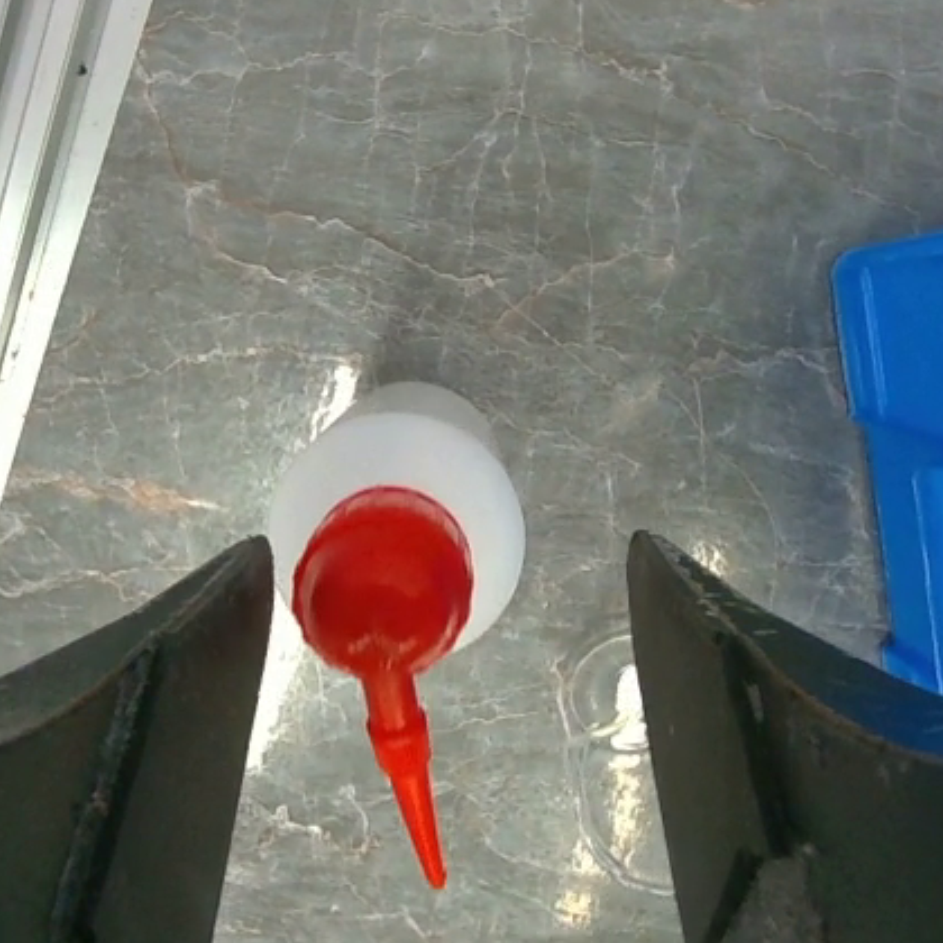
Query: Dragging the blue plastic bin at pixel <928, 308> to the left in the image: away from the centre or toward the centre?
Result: Toward the centre
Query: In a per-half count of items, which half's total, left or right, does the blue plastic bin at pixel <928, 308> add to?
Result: Right
